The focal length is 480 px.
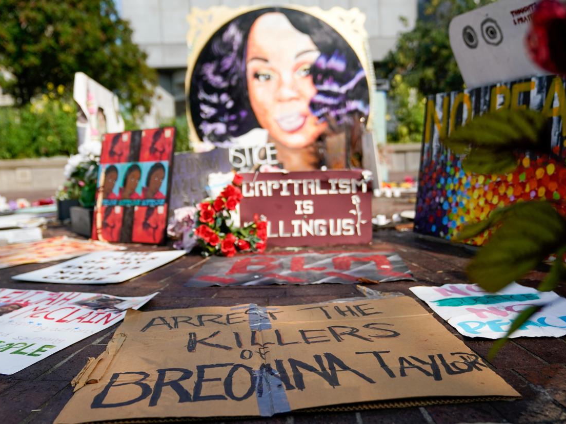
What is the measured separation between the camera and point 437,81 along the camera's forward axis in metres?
14.5

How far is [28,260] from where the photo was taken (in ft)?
10.9

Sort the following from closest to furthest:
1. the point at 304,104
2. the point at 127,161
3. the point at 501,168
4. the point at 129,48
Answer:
the point at 501,168, the point at 127,161, the point at 304,104, the point at 129,48

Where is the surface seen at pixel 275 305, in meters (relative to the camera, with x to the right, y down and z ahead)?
(-0.03, 0.41, 2.11)

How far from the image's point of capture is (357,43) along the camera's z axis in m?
7.65

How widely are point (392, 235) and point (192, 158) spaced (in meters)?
1.91

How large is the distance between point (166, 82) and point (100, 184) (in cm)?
1806

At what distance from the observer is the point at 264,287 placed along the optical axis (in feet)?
8.15

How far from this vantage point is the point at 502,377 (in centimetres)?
137

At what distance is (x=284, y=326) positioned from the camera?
1766 mm

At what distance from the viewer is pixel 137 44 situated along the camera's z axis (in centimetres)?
1478

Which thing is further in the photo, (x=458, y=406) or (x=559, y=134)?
(x=559, y=134)

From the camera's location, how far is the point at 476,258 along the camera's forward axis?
660 millimetres

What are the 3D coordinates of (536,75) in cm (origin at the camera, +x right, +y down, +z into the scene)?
(153, -83, 291)

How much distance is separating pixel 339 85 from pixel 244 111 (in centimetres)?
158

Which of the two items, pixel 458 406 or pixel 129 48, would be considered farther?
pixel 129 48

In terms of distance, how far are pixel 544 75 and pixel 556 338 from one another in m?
1.77

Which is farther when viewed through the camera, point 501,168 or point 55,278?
point 55,278

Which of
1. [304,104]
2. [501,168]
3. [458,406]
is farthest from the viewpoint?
[304,104]

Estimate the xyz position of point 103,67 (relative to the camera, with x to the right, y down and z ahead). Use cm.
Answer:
(-518, -419, 1402)

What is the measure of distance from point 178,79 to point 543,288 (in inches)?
837

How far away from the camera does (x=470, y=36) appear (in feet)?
11.0

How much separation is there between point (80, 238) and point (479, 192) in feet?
11.0
